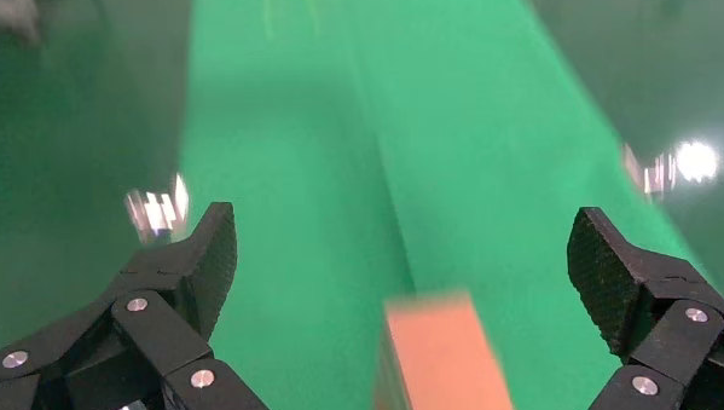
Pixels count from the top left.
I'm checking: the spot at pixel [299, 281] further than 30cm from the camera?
yes
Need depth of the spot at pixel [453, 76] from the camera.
about 77.1cm
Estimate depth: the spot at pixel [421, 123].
about 72.1cm
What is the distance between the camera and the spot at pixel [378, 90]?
about 76.4cm
